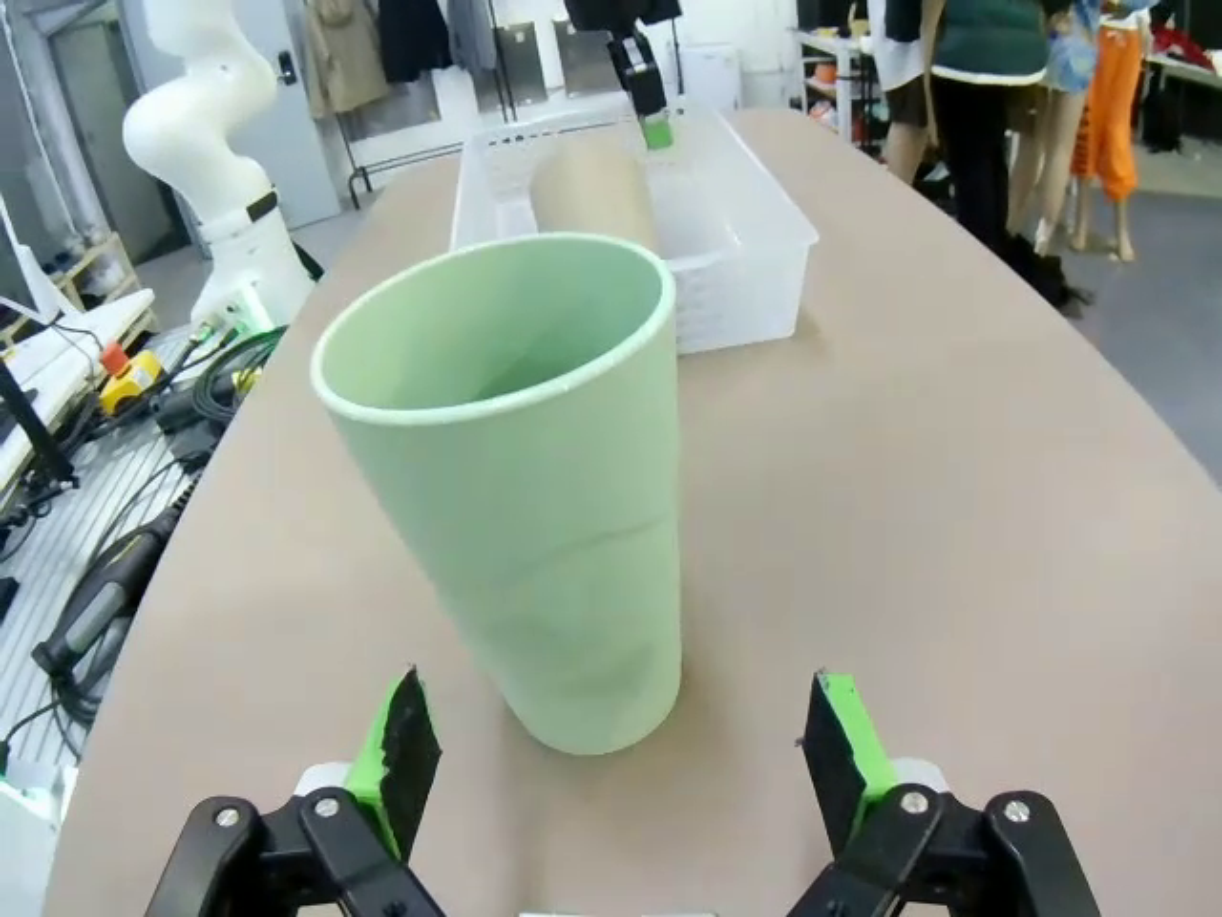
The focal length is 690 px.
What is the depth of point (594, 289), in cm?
17.9
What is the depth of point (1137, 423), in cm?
31.3
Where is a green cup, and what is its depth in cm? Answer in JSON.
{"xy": [526, 480], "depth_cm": 13.4}
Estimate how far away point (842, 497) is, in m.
0.309
